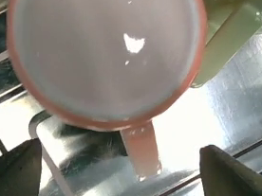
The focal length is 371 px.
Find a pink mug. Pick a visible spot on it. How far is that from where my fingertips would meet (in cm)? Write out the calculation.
Where the fingertips would meet: pixel (122, 150), depth ≈ 14.9 cm
Pink mug: pixel (105, 28), depth ≈ 13.9 cm
Forward = object depth − fingertip depth = 13.9 − 14.9 = -1.0 cm
Right of the fingertips ≈ -0.6 cm
Down from the fingertips ≈ -4.7 cm
Total distance = √(forward² + right² + down²) = √((-1.0)² + (-0.6)² + (-4.7)²) = 4.8 cm
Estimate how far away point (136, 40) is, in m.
0.14
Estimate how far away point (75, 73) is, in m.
0.14
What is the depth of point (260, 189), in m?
0.10
